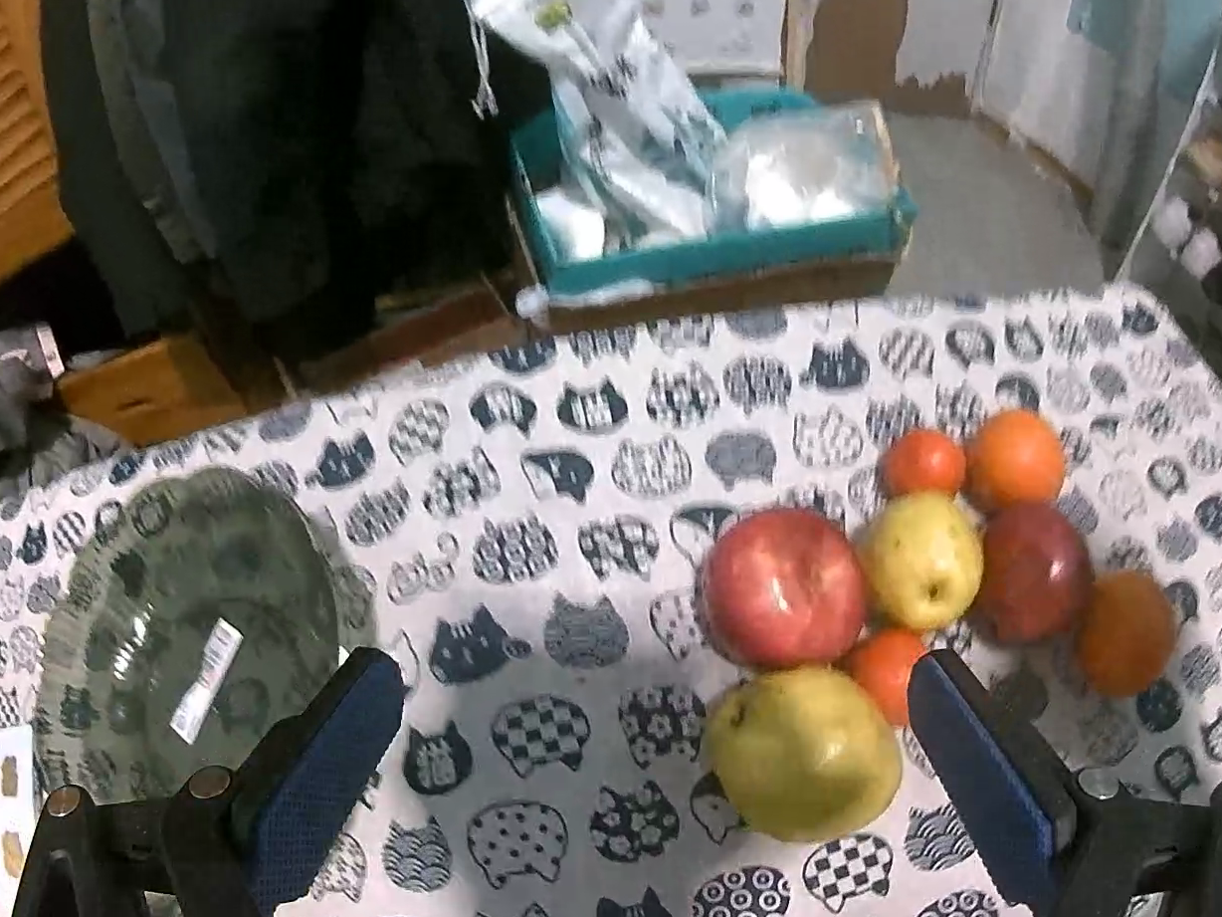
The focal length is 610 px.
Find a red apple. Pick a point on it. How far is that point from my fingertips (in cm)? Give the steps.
Where the fingertips would meet: pixel (650, 634), depth ≈ 13.1 cm
Red apple: pixel (780, 582), depth ≈ 23.0 cm
Ahead = object depth − fingertip depth = 23.0 − 13.1 = 9.9 cm
Right of the fingertips ≈ 5.0 cm
Down from the fingertips ≈ 0.7 cm
Distance = √(ahead² + right² + down²) = √(9.9² + 5.0² + 0.7²) = 11.1 cm
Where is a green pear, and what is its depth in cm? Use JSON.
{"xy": [802, 753], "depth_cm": 19.4}
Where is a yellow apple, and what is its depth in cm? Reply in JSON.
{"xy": [923, 547], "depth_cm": 23.9}
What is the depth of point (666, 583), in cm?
29.0
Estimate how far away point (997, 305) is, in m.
0.379
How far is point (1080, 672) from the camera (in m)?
0.262
